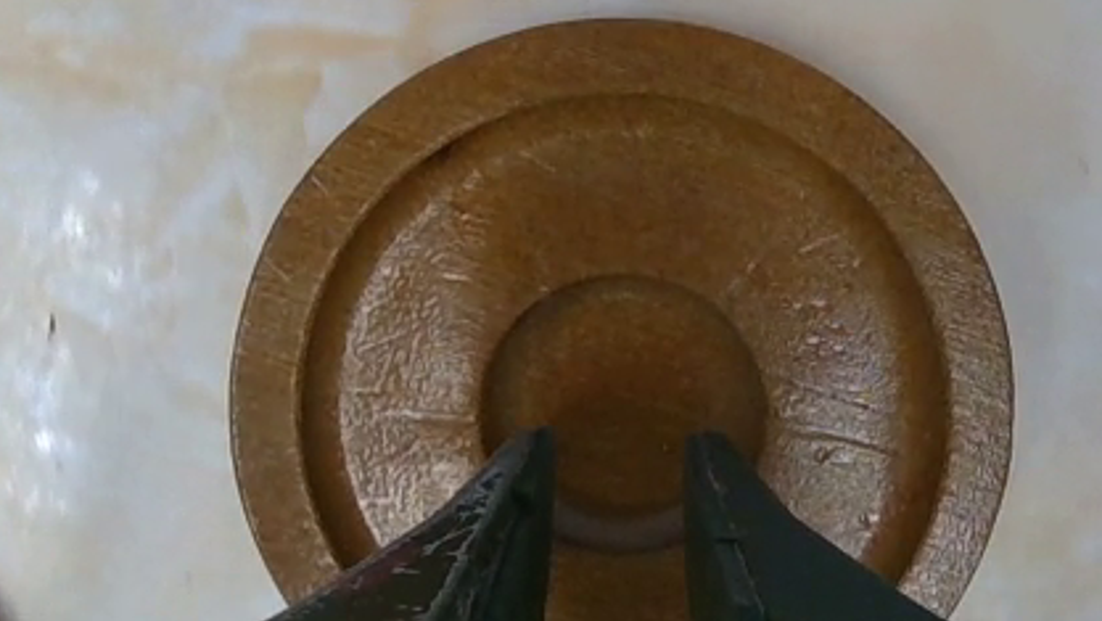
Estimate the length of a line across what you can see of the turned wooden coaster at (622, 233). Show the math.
Physical span: about 11.0 cm
Edges: (314, 163), (945, 612)
Span in the image = sqrt((945 - 314)^2 + (612 - 163)^2) = 774 px
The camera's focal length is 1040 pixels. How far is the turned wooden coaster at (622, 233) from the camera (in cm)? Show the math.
Distance = focal length * physical span / span in the image = 1040 * 11.0 / 774 = 14.8 cm
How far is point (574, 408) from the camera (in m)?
0.15
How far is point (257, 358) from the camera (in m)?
0.14
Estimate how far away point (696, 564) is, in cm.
12.4
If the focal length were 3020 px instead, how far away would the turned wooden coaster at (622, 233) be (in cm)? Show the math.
Distance = focal length * physical span / span in the image = 3020 * 11.0 / 774 = 42.9 cm
